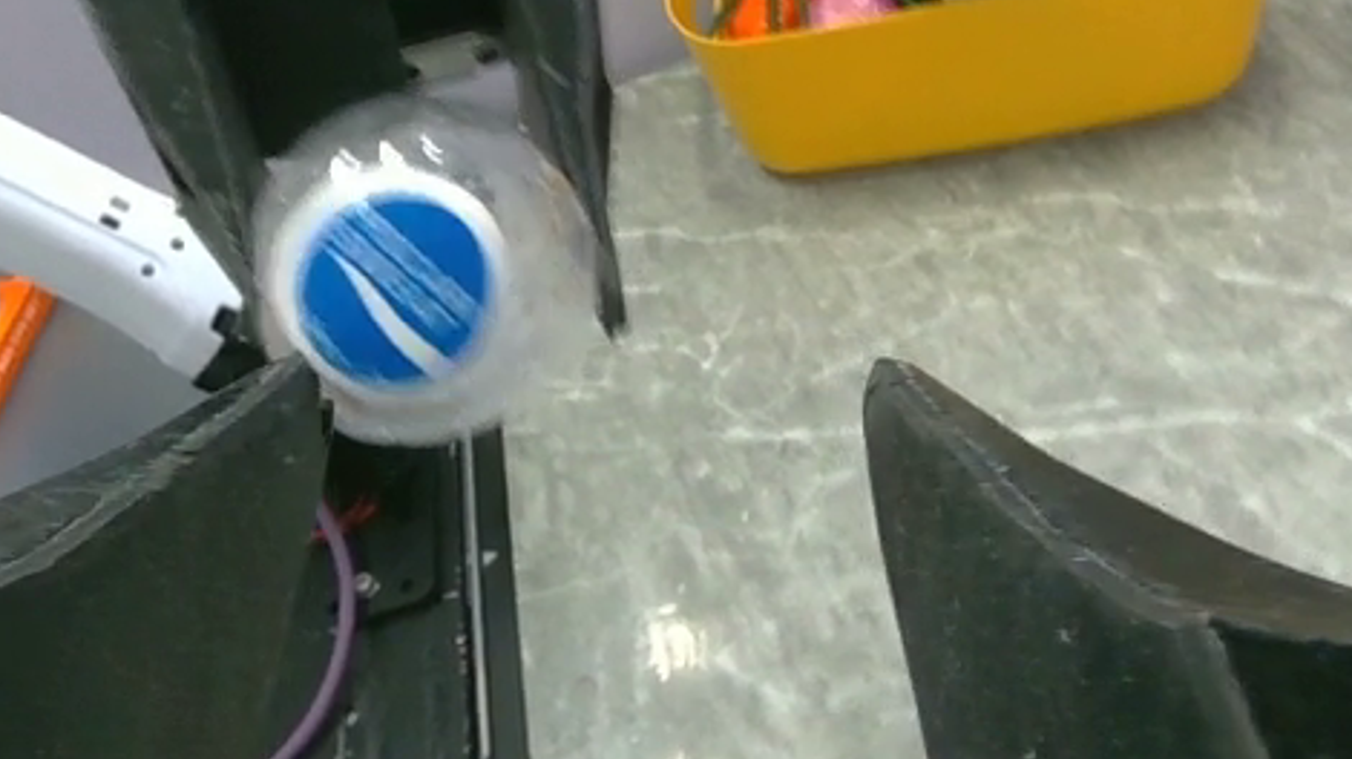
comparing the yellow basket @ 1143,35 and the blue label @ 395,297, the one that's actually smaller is the blue label.
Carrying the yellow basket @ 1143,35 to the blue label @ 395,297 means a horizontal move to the left in the frame.
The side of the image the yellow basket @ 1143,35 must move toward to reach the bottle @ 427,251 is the left.
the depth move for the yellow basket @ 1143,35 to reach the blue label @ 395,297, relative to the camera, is closer
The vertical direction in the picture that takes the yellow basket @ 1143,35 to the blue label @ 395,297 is down.
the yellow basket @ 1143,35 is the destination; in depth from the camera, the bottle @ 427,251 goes farther
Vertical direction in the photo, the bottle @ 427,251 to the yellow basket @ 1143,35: up.
